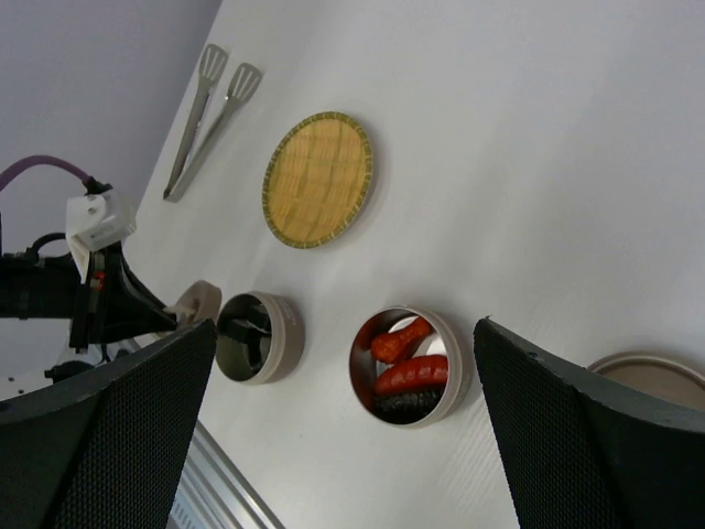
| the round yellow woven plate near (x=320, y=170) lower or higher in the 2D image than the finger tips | Higher. |
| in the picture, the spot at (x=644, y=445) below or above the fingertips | Below. |
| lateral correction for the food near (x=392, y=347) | Right. |
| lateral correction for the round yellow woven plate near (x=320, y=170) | Left. |
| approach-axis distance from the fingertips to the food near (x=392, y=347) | 134mm. |
